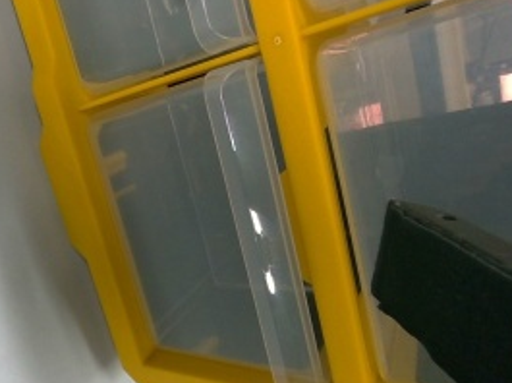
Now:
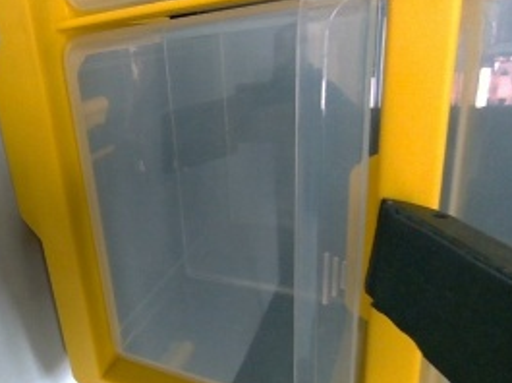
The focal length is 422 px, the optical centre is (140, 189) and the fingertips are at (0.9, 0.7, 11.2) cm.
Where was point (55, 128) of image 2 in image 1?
[85, 177]
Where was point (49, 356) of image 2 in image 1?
[104, 355]
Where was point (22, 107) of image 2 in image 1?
[61, 165]
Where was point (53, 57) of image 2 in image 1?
[79, 129]
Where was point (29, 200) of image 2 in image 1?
[75, 231]
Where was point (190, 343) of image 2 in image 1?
[217, 338]
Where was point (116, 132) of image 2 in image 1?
[136, 174]
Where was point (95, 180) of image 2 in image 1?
[120, 211]
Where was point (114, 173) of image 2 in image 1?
[138, 204]
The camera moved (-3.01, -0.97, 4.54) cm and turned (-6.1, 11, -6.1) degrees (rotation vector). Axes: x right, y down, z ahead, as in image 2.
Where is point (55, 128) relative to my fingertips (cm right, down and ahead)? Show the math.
Same point in image 1: (85, 177)
Lens distortion: small
Corrected for the turn = (85, 177) rotated by (6.1, -11, 6.1) degrees = (3, 119)
Disparity in x = 3 - 55 = -52 px
Pixels from centre = 3 - 140 = -137 px
Depth = (focal length * move right - pixels from centre * move ahead) / disparity = (422 * (-3.01) - (-137) * 4.54) / (-52) = (-1270.22 - (-621.98)) / (-52) = -648.24 / (-52) = 12.5 cm
Right of the camera = (x - centre x) * depth / focal length = (55 - 140) * 12.5 / 422 = -2.5 cm
Down from the camera = (y - centre y) * depth / focal length = (128 - 189) * 12.5 / 422 = -1.8 cm
Offset = (right, down, depth) - fingertips = (-2.5, -1.8, 12.5) - (0.9, 0.7, 11.2) = (-3.4, -2.5, 1.3) cm
Between the fingers? no
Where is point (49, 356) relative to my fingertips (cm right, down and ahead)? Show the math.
Same point in image 1: (104, 355)
Lens distortion: small
Corrected for the turn = (104, 355) rotated by (6.1, -11, 6.1) degrees = (7, 301)
Disparity in y = 301 - 356 = -55 px
Pixels from centre = 301 - 189 = 112 px
Depth = (focal length * move down - pixels from centre * move ahead) / disparity = (422 * (-0.97) - 112 * 4.54) / (-55) = (-409.34 - 508.48) / (-55) = -917.82 / (-55) = 16.7 cm
Right of the camera = (x - centre x) * depth / focal length = (49 - 140) * 16.7 / 422 = -3.6 cm
Down from the camera = (y - centre y) * depth / focal length = (356 - 189) * 16.7 / 422 = 6.6 cm
Offset = (right, down, depth) - fingertips = (-3.6, 6.6, 16.7) - (0.9, 0.7, 11.2) = (-4.5, 5.9, 5.5) cm
Between the fingers? no
